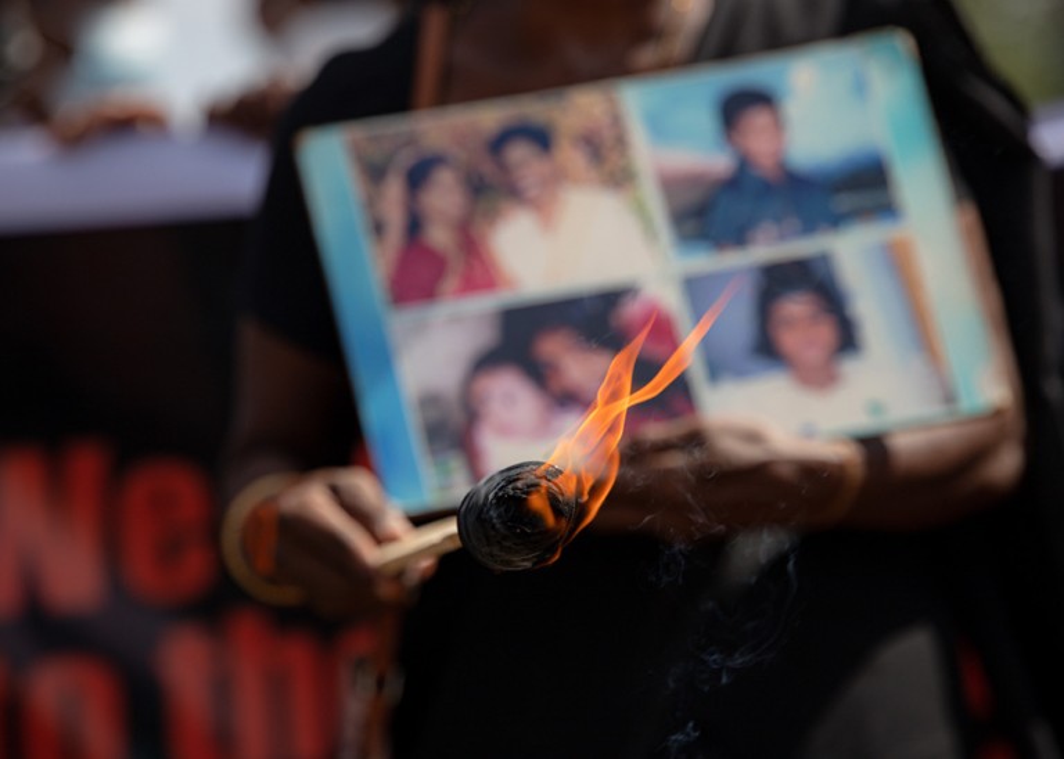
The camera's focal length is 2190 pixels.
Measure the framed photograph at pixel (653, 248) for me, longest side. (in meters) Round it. About 0.4m
